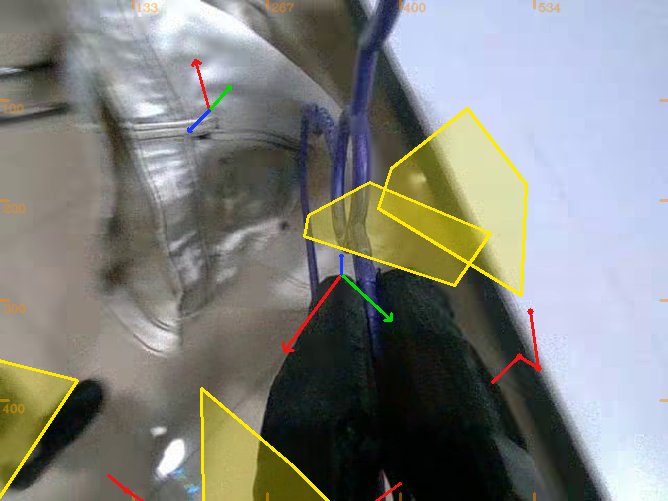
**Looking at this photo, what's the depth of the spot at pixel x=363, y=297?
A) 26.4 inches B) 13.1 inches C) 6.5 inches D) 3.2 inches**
D

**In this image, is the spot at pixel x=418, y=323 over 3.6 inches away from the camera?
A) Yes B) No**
B

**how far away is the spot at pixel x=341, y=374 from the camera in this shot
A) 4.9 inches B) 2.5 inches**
B

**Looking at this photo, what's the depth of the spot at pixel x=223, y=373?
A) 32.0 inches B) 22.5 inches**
A

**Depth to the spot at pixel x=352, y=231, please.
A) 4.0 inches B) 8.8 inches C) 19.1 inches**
A

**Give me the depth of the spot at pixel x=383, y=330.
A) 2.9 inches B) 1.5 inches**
A

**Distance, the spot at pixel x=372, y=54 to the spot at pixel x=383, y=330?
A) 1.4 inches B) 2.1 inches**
B

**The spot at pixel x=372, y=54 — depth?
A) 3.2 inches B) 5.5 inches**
A

